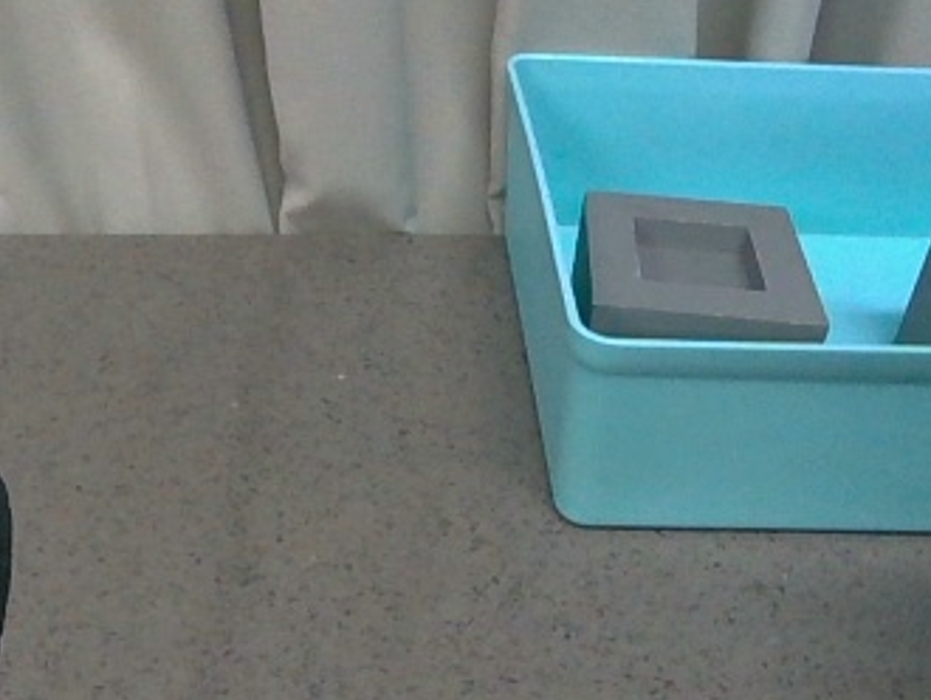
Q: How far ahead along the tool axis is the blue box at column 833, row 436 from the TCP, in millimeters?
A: Roughly 248 mm ahead of the tips.
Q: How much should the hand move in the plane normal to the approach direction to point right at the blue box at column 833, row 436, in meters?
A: Go 0.164 m to the right and 0.190 m down.
